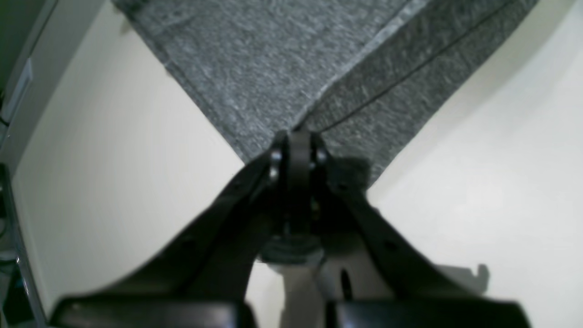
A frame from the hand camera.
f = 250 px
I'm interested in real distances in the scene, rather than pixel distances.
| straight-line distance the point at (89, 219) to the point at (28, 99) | 35.8 cm |
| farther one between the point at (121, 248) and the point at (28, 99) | the point at (28, 99) |
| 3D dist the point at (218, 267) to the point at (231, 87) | 18.8 cm |
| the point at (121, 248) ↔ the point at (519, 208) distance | 34.6 cm |
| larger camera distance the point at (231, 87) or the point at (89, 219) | the point at (89, 219) |
